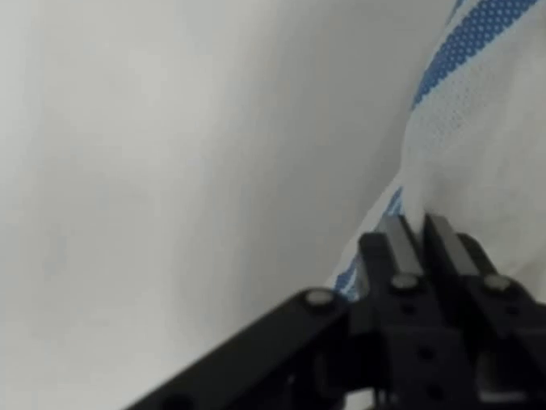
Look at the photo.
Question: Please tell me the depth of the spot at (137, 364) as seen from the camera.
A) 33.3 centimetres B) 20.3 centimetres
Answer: A)

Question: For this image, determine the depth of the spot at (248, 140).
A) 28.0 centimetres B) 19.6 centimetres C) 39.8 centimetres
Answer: A)

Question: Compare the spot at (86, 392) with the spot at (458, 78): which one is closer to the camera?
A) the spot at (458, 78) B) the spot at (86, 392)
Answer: A)

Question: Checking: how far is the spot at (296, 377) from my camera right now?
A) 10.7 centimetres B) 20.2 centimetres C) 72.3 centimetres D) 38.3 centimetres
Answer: A)

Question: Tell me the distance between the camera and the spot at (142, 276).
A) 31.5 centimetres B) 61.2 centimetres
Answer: A)

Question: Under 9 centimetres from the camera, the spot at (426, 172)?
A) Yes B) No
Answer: B)

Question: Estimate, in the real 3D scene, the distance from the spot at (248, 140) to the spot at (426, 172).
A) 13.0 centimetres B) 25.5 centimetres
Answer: A)

